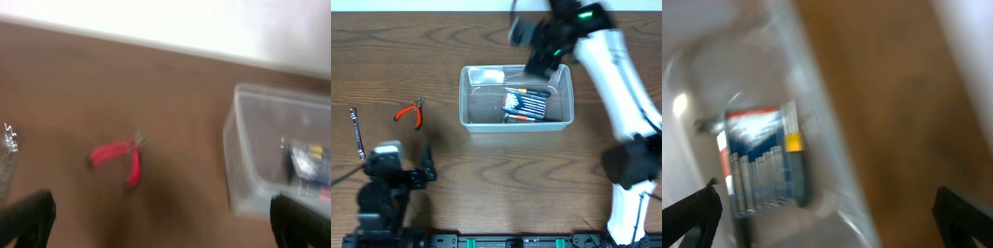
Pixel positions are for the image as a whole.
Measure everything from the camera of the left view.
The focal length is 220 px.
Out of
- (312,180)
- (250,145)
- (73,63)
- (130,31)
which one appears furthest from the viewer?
(130,31)

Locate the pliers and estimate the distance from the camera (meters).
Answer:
(109,151), 0.369 meters

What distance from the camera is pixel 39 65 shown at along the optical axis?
491mm

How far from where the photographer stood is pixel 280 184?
36.5 centimetres

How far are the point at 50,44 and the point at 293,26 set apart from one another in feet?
1.959

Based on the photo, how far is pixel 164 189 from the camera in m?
0.337

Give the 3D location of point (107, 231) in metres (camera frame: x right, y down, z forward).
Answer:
(-0.075, 0.138, 0.287)

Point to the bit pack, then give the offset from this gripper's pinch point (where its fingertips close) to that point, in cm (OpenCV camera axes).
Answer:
(328, 169), offset (28.5, 4.5, 29.1)

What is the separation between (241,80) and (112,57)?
0.328 m

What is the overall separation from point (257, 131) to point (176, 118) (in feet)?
0.518

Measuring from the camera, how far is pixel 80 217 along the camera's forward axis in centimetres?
29.3

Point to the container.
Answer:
[238,158]

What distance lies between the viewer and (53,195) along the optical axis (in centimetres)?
30.8

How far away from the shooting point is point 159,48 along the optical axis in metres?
0.610

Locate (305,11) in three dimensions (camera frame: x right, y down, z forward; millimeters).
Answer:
(322, -259, 511)

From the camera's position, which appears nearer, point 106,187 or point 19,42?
point 106,187

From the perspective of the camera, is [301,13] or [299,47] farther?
[299,47]

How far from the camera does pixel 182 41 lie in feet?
1.960

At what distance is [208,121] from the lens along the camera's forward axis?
0.449m

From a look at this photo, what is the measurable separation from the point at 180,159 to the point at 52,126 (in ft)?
0.749
